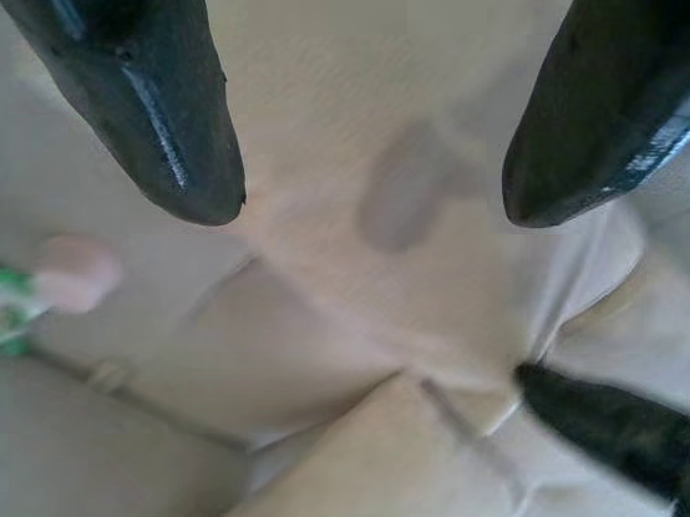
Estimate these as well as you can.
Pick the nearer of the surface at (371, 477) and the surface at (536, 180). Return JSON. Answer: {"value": "surface at (536, 180)"}
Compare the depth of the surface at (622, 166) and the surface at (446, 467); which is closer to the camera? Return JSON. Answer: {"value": "surface at (622, 166)"}
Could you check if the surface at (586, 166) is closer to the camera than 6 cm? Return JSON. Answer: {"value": false}
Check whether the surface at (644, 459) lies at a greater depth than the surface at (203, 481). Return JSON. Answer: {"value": false}
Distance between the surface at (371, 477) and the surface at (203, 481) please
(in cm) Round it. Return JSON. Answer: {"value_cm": 36}
